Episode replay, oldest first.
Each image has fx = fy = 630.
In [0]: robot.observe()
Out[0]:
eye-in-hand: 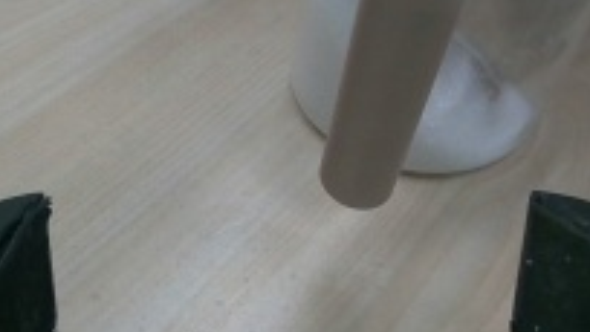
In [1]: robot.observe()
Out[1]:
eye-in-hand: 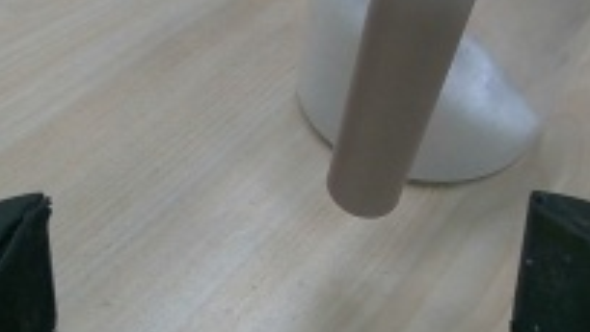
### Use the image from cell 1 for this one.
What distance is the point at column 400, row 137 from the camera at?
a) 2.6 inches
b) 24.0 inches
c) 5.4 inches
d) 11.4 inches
c

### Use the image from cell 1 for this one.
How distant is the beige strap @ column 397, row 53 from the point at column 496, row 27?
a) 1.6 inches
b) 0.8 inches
a

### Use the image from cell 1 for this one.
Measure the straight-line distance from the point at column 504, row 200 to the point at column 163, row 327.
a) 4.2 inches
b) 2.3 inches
a

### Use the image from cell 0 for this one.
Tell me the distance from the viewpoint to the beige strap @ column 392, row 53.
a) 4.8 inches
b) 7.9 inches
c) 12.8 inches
a

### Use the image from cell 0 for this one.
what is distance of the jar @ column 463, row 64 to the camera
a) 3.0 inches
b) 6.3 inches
b

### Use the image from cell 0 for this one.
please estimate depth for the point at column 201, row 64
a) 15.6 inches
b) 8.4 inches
b

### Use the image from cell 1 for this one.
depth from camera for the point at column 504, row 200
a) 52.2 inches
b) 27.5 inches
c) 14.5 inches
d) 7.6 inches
d

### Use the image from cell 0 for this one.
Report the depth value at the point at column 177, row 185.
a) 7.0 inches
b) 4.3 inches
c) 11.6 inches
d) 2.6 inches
a

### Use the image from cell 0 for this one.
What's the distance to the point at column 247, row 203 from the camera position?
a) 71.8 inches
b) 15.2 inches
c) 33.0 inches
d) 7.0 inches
d

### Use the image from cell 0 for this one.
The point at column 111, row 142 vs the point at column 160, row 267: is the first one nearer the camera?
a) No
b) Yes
a

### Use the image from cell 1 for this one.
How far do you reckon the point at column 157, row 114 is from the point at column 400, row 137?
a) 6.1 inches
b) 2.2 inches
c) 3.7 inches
c

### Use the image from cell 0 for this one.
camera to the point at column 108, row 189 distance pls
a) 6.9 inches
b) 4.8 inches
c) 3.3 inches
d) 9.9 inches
a

